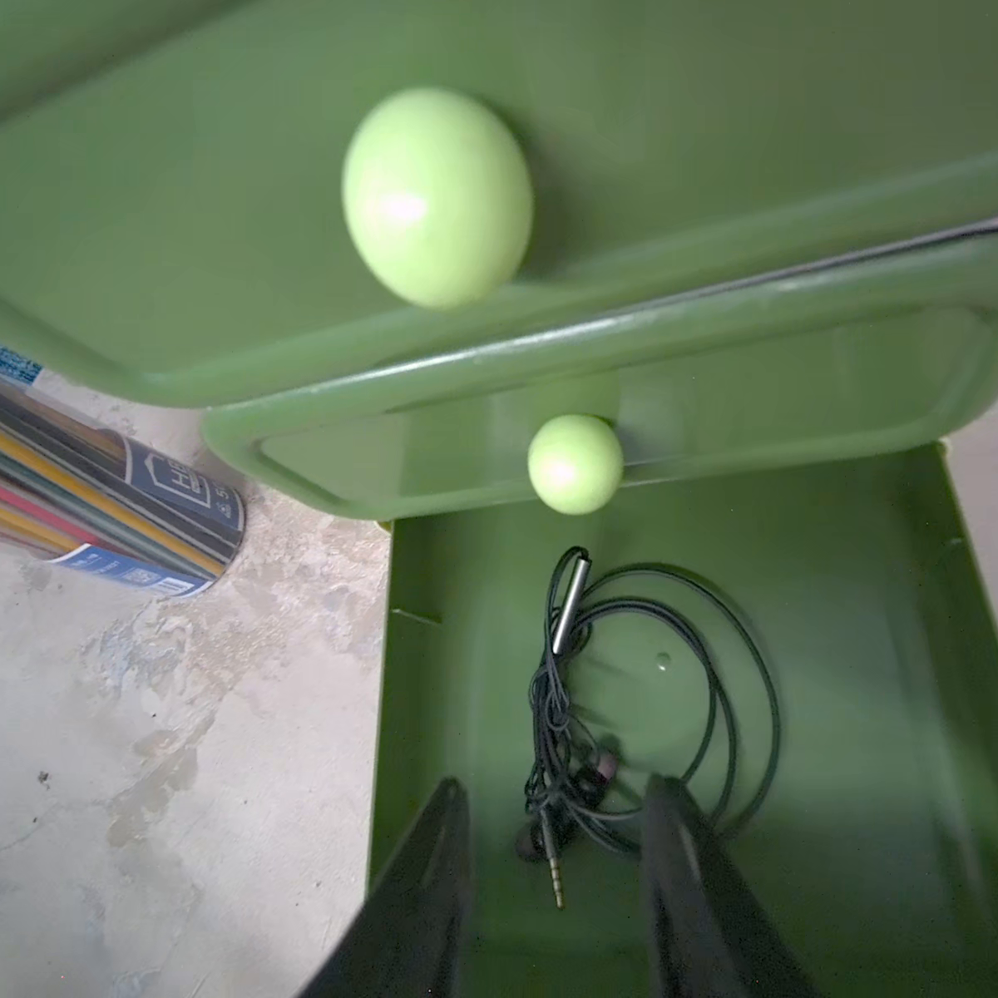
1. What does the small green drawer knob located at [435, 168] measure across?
2.4 centimetres
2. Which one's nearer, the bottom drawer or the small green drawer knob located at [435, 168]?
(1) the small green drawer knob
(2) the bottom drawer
1
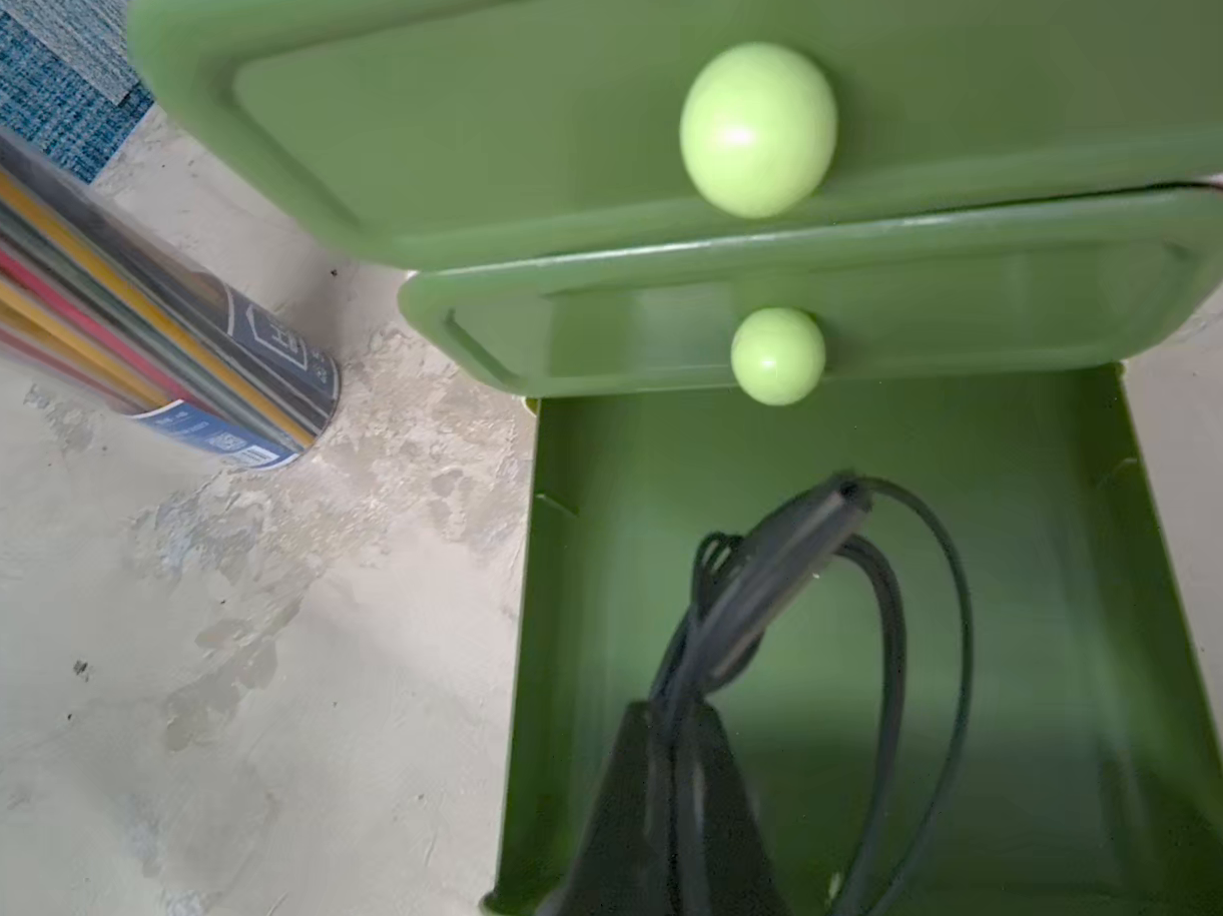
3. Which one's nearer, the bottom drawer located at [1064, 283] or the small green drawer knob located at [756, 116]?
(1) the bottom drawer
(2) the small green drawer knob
2
